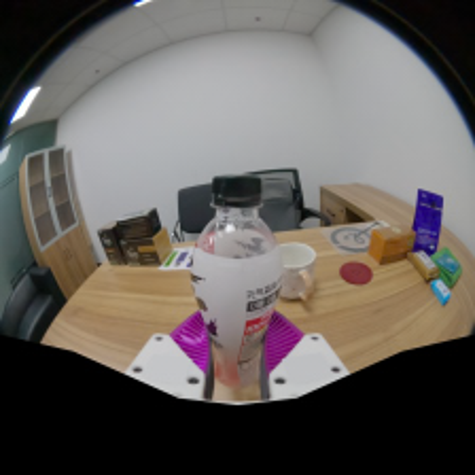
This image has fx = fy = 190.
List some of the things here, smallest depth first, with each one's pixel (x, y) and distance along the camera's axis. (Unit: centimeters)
red round coaster: [353, 272], 37.5 cm
white mug: [297, 257], 37.9 cm
black box: [147, 223], 49.4 cm
black box: [141, 251], 53.0 cm
black box: [109, 238], 53.2 cm
wooden cabinet: [340, 210], 98.8 cm
black office chair: [278, 210], 115.6 cm
black office chair: [289, 174], 126.5 cm
black office chair: [196, 210], 147.7 cm

